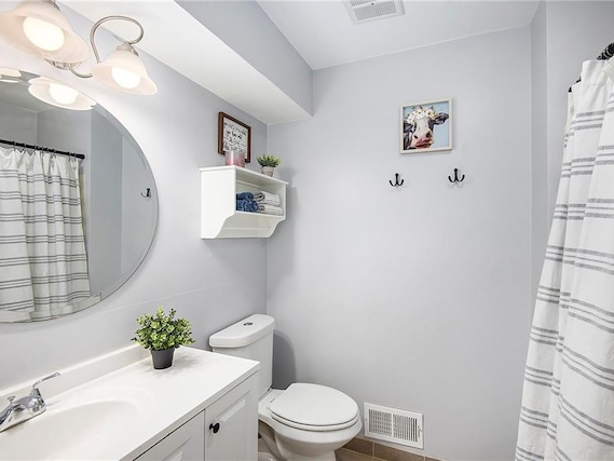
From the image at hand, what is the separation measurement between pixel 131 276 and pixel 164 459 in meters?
0.69

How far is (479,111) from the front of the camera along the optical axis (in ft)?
5.37

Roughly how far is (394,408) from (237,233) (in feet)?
4.59

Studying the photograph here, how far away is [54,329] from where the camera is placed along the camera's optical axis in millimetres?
1049

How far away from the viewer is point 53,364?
1.05 m

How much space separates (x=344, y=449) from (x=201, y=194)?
1.75 m

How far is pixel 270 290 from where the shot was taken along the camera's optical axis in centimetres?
217

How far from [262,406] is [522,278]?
5.08 feet

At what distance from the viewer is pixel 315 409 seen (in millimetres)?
1566

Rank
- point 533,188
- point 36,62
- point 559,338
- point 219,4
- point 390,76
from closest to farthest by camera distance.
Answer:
point 559,338 < point 36,62 < point 219,4 < point 533,188 < point 390,76

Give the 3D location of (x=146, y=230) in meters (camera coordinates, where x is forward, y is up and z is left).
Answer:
(1.34, 0.00, 0.69)

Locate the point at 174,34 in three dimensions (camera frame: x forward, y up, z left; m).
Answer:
(1.22, 0.77, 0.52)

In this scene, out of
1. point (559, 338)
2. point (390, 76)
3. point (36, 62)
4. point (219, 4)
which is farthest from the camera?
point (390, 76)

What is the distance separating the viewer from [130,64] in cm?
106

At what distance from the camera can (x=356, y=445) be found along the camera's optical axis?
6.07 ft

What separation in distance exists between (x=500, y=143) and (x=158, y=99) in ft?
5.65

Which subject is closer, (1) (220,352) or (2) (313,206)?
(1) (220,352)

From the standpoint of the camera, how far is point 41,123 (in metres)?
1.03

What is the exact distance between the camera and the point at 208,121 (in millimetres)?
1683

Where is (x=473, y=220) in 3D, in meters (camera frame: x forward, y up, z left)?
(1.64, 0.05, -0.92)

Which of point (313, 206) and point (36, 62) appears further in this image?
point (313, 206)

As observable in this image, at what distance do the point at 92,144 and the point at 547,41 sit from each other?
1.94m

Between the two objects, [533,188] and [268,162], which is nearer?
[533,188]
